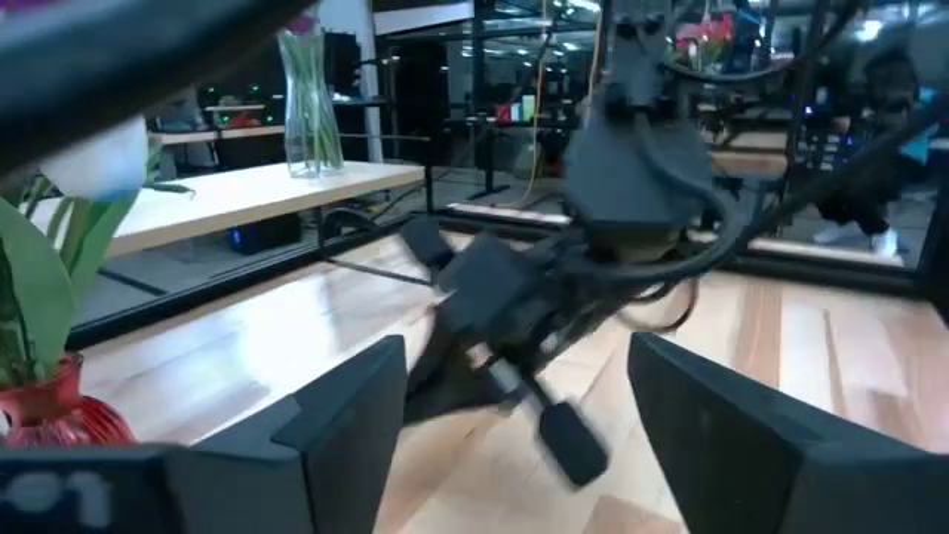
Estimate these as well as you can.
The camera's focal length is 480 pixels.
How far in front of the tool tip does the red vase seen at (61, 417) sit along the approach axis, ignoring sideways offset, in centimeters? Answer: About 9.6 cm.
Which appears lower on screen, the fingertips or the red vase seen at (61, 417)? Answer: The red vase seen at (61, 417).
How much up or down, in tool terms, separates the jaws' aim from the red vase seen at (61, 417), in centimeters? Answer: 9.0 cm down.
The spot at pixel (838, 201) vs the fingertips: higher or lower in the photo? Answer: Higher.
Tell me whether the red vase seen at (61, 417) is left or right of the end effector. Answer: Left.
